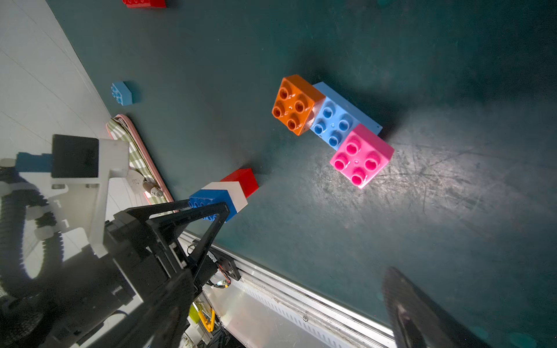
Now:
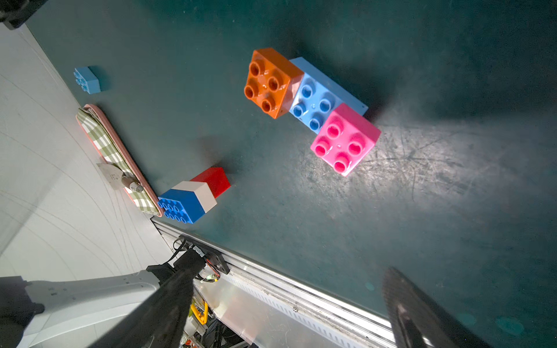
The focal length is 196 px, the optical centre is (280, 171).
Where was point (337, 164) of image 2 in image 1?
[354, 178]
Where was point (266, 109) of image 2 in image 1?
[291, 127]
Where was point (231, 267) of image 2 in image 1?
[243, 274]
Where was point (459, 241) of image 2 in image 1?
[469, 253]
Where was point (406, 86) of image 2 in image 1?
[417, 111]
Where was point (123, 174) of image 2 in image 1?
[144, 179]
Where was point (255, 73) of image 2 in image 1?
[283, 97]
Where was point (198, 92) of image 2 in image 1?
[224, 107]
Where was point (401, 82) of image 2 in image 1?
[413, 106]
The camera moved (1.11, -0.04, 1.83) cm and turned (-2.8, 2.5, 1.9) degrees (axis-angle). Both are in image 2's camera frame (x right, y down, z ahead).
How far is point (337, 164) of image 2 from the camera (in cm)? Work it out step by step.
In image 1: (354, 178)
Lens distortion: small
Corrected for the turn = (354, 178) rotated by (2.8, -2.5, -1.9) degrees = (344, 166)
Shift in x = 344 − 337 = 7 px, too small to triangulate
Depth by eye ≈ 13.3 cm
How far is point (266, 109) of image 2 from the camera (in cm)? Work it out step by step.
In image 1: (291, 127)
Lens distortion: small
Corrected for the turn = (291, 127) rotated by (2.8, -2.5, -1.9) degrees = (281, 117)
Shift in x = 281 − 266 = 15 px
Pixels from centre = 281 − 280 = 1 px
Depth = (focal length × move right − pixels from centre × move ahead) ÷ shift = (196 × 1.11 − 1 × 1.83) ÷ 15 = (217.56 − 1.83) ÷ 15 = 215.73 ÷ 15 = 14.4 cm
